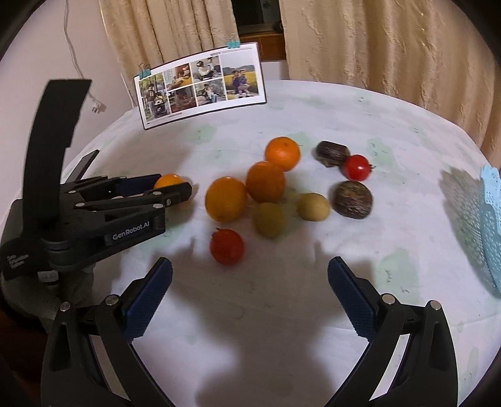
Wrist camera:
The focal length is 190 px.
Before I do anything, I need to know how wide the red cherry tomato at pixel (x=227, y=246) is. I need it in metres.
0.026 metres
Before I do anything, I need to know how wide the yellow fruit at pixel (x=268, y=218) is. I need it in metres.
0.025 metres
If you measured straight from the yellow fruit at pixel (x=268, y=218) to the red cherry tomato at pixel (x=227, y=246) with a ruler, what would you get?
a) 0.135 metres b) 0.039 metres c) 0.059 metres d) 0.089 metres
b) 0.039 metres
